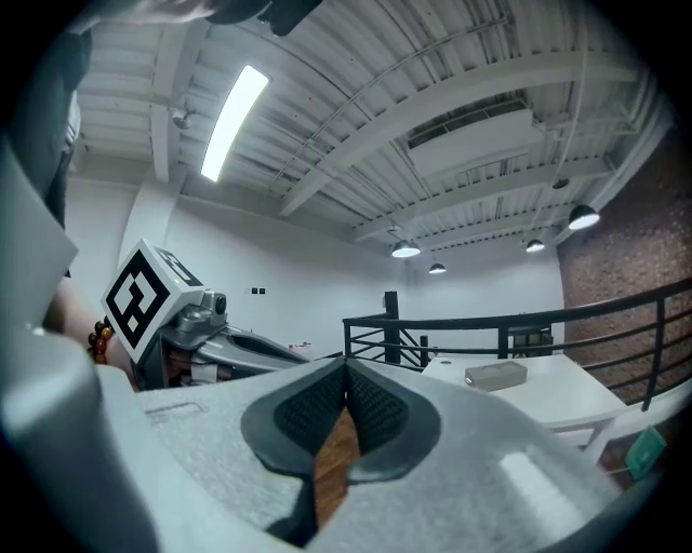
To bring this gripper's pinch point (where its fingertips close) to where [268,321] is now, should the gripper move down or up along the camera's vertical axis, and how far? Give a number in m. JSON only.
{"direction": "down", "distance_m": 0.592}

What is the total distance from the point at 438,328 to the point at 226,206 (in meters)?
3.045

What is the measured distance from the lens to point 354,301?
3718 millimetres

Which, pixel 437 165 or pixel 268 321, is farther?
pixel 268 321

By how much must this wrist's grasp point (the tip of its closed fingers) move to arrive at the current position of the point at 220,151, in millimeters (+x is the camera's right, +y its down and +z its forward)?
(-1064, -1121, 839)

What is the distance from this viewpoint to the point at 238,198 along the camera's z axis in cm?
213.9

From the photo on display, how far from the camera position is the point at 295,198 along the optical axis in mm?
2211

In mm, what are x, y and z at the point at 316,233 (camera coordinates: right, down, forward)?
(-643, -915, 3184)

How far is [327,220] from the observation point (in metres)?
3.425

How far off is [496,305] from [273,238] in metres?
6.111

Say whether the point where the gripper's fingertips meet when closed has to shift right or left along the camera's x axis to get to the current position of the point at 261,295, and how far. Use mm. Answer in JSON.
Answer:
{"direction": "left", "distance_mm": 1316}

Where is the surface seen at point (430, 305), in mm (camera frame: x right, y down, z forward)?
(2870, 898, 5309)

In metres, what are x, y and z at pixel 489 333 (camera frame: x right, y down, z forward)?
(4.449, 1.704, 4.088)

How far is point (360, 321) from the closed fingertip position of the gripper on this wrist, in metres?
1.588

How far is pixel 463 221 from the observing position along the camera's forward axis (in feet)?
11.731

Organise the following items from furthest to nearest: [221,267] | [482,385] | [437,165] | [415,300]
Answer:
[415,300] → [221,267] → [437,165] → [482,385]

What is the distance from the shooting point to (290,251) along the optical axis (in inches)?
108.16

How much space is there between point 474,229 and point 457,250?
1.301 meters

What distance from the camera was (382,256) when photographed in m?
4.818

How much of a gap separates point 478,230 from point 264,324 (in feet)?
17.291

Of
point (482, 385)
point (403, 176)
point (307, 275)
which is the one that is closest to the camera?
point (482, 385)

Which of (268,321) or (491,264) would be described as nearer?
(268,321)

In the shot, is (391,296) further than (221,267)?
Yes

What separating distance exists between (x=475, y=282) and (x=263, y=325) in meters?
5.737

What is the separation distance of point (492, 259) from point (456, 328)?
4.936 meters

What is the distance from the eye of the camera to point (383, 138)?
1287mm

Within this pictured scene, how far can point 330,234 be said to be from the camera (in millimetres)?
3449
